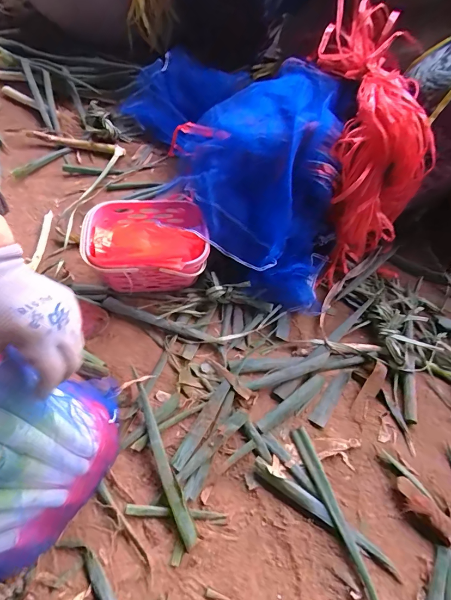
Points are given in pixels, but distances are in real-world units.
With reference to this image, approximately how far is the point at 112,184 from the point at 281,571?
3.236 ft

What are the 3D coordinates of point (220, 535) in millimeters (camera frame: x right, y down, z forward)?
(-11, 436, 674)

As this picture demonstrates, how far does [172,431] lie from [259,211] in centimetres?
50.5

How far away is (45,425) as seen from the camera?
42.9 centimetres

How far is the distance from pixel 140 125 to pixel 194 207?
46.8 centimetres

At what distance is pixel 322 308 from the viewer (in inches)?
30.92

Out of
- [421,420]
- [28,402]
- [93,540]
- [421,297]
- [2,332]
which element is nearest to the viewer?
[2,332]

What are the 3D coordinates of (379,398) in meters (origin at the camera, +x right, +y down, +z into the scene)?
(0.326, 0.208, 0.770)

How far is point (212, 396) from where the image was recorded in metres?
0.76

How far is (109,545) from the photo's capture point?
65.7 cm

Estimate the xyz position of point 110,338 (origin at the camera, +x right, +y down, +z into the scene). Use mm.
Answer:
(-263, 87, 795)

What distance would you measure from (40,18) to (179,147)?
82.9 centimetres

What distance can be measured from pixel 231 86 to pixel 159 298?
0.59m

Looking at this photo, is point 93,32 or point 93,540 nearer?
point 93,540

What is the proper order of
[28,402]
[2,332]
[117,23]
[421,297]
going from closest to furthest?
1. [2,332]
2. [28,402]
3. [421,297]
4. [117,23]

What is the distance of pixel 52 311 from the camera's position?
1.002ft

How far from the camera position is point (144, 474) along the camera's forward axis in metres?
0.71

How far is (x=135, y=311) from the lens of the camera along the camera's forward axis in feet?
2.68

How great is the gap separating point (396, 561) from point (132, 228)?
0.80 metres

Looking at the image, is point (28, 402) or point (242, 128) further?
point (242, 128)

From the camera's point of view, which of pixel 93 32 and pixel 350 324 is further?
pixel 93 32

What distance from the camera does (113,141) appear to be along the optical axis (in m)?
1.04

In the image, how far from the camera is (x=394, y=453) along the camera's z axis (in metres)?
0.72
